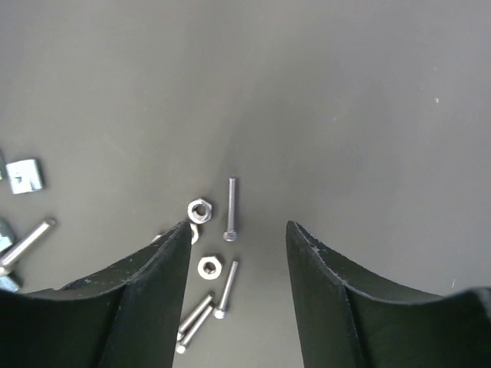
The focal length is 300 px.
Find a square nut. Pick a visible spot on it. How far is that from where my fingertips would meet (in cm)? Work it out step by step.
Where the fingertips would meet: at (237, 227), depth ≈ 14.9 cm
Square nut: at (24, 175), depth ≈ 18.0 cm
Forward = object depth − fingertip depth = 18.0 − 14.9 = 3.1 cm
Right of the fingertips ≈ -13.0 cm
Down from the fingertips ≈ -2.7 cm
Straight-line distance = √(forward² + right² + down²) = √(3.1² + (-13.0)² + (-2.7)²) = 13.6 cm
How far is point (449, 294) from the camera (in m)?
0.162
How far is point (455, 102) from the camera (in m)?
0.149
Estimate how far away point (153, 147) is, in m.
0.172
